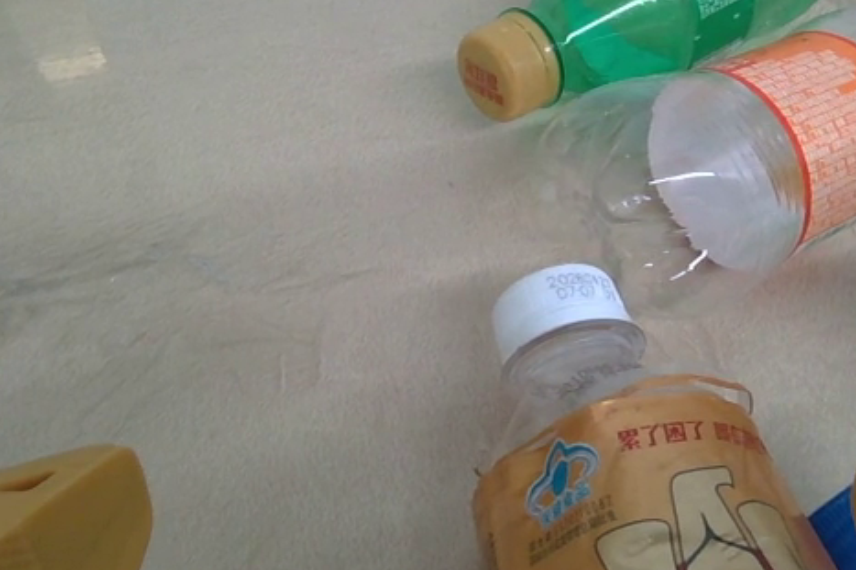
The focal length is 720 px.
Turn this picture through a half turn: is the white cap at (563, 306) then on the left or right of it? left
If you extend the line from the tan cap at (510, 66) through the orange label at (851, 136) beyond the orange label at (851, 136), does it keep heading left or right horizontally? right
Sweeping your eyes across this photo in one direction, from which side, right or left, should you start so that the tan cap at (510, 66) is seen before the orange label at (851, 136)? left
